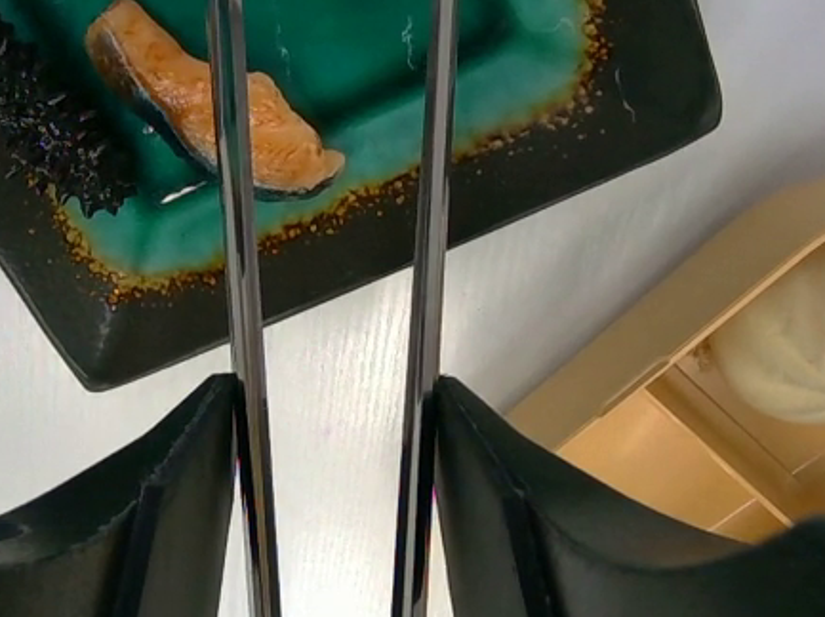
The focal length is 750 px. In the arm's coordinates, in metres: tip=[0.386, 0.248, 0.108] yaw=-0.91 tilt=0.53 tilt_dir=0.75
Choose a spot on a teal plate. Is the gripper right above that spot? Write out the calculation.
Teal plate: at (585, 80)
Going straight down, the gripper lands at: (349, 271)
Error right in the image ≈ 0.064 m
Error up in the image ≈ 0.054 m
Image right, in the arm's axes = (cos(yaw), sin(yaw)) = (cos(-0.91), sin(-0.91)) = (0.614, -0.790)
Image up, in the arm's axes = (-sin(yaw), cos(yaw)) = (0.790, 0.614)
Move = error right × image right + error up × image up = 0.064 × (0.614, -0.790) + 0.054 × (0.790, 0.614) = (0.082, -0.017) m
Target = tip + move = (0.386, 0.248) + (0.082, -0.017) = (0.468, 0.231) m
Length of the move = √(0.082² + (-0.017)²) = 0.084 m
Lined up (within 0.02 m)? 0.084 ≥ 0.02, so no
